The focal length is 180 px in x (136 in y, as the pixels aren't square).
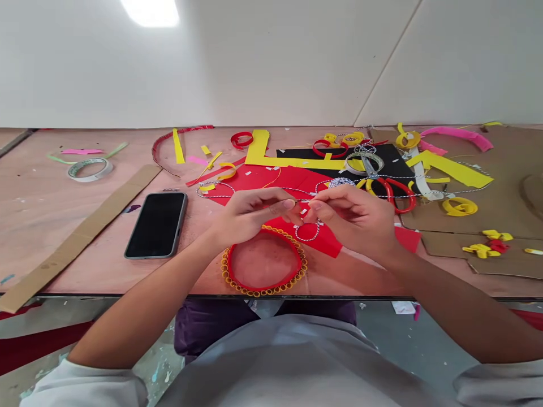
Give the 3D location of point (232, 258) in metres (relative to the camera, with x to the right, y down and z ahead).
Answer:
(-0.067, 0.123, 0.300)

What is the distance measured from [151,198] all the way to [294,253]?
31.6cm

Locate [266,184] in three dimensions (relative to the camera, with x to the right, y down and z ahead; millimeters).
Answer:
(-12, -58, 400)

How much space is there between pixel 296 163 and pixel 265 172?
0.083 m

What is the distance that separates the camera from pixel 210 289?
0.271 meters

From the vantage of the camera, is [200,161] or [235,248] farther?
[200,161]

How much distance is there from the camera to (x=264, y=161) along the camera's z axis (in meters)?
0.443

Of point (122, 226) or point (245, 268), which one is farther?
point (122, 226)

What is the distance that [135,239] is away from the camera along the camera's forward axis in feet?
0.984

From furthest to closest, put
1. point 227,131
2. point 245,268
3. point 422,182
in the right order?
point 227,131, point 422,182, point 245,268

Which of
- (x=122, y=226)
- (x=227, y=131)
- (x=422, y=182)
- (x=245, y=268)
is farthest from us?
(x=227, y=131)

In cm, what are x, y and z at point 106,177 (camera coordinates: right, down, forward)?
(-39.1, -8.2, 40.0)

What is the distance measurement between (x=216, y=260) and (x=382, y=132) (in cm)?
64.4

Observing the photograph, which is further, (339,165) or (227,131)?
(227,131)

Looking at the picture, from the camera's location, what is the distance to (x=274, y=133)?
521 millimetres

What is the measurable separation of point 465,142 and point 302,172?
0.468 m

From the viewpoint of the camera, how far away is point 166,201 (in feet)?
1.151

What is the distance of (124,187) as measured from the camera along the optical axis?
38.2 centimetres

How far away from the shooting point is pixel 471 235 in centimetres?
34.9

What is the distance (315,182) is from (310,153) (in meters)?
0.129

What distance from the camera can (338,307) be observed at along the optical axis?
0.465 m

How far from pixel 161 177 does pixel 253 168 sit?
0.709 ft

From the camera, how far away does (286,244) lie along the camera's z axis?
317mm
